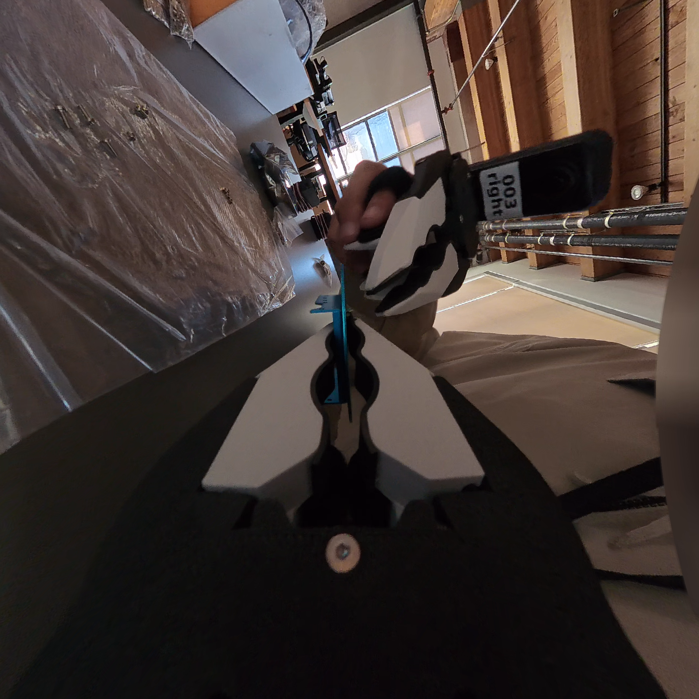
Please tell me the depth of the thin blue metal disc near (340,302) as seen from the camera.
12.9 cm
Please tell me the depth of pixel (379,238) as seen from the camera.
17.8 cm
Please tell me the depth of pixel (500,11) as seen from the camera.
347.1 cm
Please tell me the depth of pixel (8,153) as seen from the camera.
9.0 cm
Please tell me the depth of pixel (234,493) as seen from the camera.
6.3 cm
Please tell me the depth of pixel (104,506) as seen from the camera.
8.6 cm
